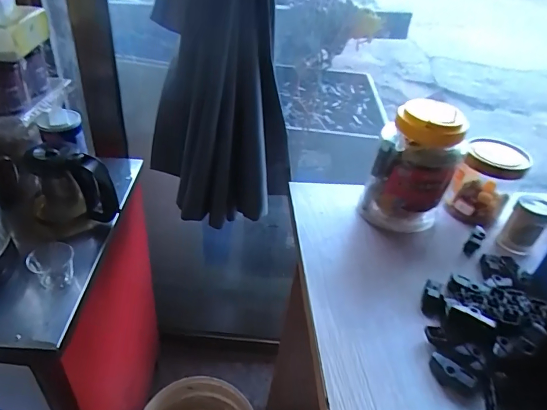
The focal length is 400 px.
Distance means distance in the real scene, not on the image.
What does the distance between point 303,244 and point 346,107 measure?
1.040 metres

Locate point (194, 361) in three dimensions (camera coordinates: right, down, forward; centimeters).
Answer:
(-24.3, 47.6, 121.0)

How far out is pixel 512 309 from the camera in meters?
0.443

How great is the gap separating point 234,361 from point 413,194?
2.873 ft

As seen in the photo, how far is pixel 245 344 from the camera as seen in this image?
4.018 feet

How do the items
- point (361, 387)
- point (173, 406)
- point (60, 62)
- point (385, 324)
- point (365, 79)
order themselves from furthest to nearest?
point (365, 79)
point (173, 406)
point (60, 62)
point (385, 324)
point (361, 387)

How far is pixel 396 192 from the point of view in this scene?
55.7 cm

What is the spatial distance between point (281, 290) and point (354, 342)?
94.2 centimetres

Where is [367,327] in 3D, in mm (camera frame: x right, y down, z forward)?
(104, 138, 461)

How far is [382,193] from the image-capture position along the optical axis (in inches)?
22.79

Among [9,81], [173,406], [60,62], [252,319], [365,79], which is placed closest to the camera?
[9,81]

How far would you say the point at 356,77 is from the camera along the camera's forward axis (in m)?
1.549

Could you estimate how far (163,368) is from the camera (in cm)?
119.9

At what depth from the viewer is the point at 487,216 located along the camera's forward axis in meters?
0.629

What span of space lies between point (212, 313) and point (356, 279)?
97.3 centimetres

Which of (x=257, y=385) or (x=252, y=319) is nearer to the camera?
(x=257, y=385)

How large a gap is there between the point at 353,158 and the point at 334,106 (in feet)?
0.987

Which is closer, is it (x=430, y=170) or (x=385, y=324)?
(x=385, y=324)

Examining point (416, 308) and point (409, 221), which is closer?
point (416, 308)

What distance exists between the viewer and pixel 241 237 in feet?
4.283

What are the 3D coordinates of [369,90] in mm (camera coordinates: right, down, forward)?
(367, -441, 1572)

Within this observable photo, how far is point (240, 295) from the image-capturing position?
1381mm

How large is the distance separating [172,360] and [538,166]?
2.018 meters
